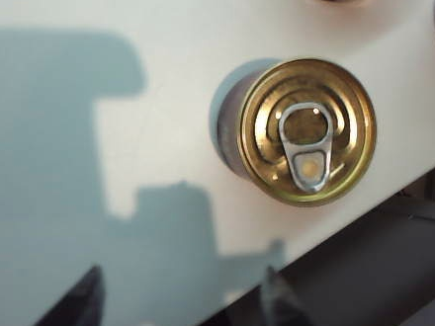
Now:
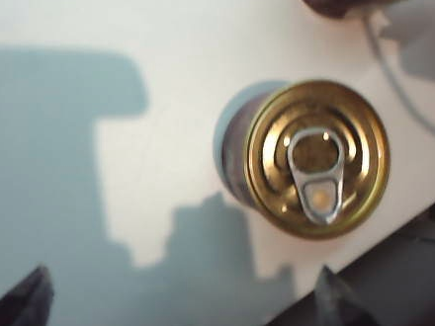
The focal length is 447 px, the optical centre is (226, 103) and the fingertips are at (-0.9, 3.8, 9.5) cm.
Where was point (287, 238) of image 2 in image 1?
[277, 205]
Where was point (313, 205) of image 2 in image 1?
[303, 175]
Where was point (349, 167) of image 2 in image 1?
[337, 139]
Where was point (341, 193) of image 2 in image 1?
[329, 163]
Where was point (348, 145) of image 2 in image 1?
[337, 119]
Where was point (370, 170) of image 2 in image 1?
[357, 142]
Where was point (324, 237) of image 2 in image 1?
[313, 204]
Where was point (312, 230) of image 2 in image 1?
[301, 197]
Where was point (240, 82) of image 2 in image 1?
[236, 60]
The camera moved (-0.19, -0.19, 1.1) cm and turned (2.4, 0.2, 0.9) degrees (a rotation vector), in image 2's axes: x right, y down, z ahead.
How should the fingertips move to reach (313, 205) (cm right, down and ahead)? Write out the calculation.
Match in image 1: (303, 175)
Lens distortion: small
Without the rotation = (303, 175) rotated by (-2.4, -0.2, -0.9) degrees = (303, 193)
Disparity in y = 193 - 205 = -12 px
Pixels from centre = 193 - 103 = 90 px
Depth = (focal length * move down - pixels from centre * move ahead) / disparity = (447 * (-0.19) - 90 * 1.1) / (-12) = (-84.93 - 99) / (-12) = -183.93 / (-12) = 15.3 cm
Right of the camera = (x - centre x) * depth / focal length = (313 - 226) * 15.3 / 447 = 3.0 cm
Down from the camera = (y - centre y) * depth / focal length = (205 - 103) * 15.3 / 447 = 3.5 cm
Offset = (right, down, depth) - fingertips = (3.0, 3.5, 15.3) - (-0.9, 3.8, 9.5) = (3.9, -0.3, 5.8) cm
If I closed now, would that point be between the fingertips? no
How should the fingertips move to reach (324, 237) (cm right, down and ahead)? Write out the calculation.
Match in image 1: (313, 204)
Lens distortion: small
Without the rotation = (313, 204) rotated by (-2.4, -0.2, -0.9) degrees = (314, 222)
Disparity in y = 222 - 237 = -15 px
Pixels from centre = 222 - 103 = 119 px
Depth = (focal length * move down - pixels from centre * move ahead) / disparity = (447 * (-0.19) - 119 * 1.1) / (-15) = (-84.93 - 130.9) / (-15) = -215.83 / (-15) = 14.4 cm
Right of the camera = (x - centre x) * depth / focal length = (324 - 226) * 14.4 / 447 = 3.2 cm
Down from the camera = (y - centre y) * depth / focal length = (237 - 103) * 14.4 / 447 = 4.3 cm
Offset = (right, down, depth) - fingertips = (3.2, 4.3, 14.4) - (-0.9, 3.8, 9.5) = (4.1, 0.5, 4.9) cm
If I closed now, would that point be between the fingertips? no
